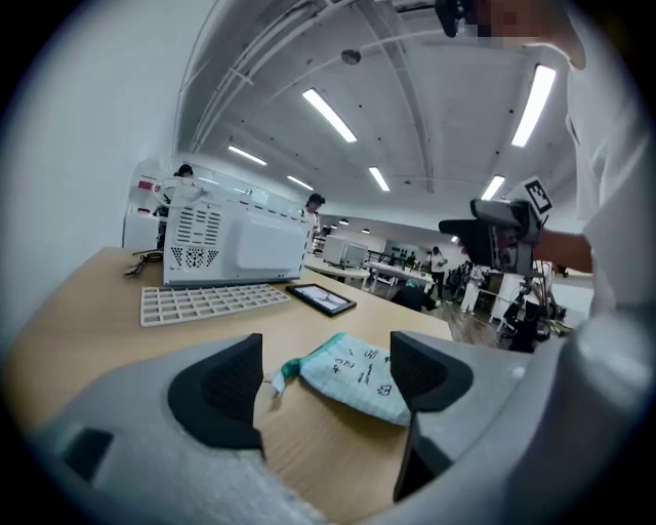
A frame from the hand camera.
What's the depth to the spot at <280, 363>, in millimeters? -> That's 206 mm.
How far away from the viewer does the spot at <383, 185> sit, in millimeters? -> 3920 mm from the camera.
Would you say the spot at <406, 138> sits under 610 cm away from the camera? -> Yes.
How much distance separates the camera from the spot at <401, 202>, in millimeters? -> Looks like 4939 mm.
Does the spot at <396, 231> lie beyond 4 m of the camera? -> Yes.
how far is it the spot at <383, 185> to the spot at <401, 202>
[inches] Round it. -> Around 56 in, point to point.
